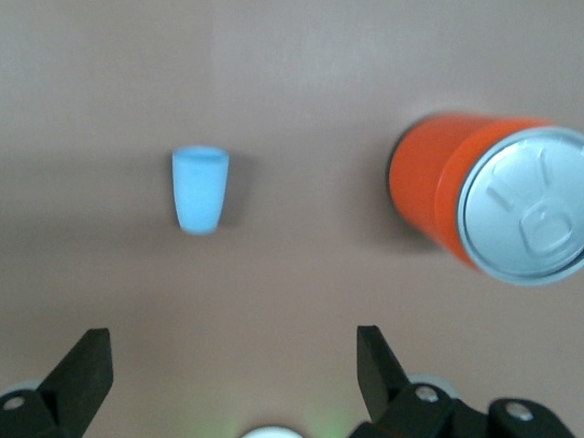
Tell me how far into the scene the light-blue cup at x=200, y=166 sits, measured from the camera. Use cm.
Approximately 54.5 centimeters
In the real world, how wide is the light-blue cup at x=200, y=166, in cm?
Approximately 7.0 centimeters
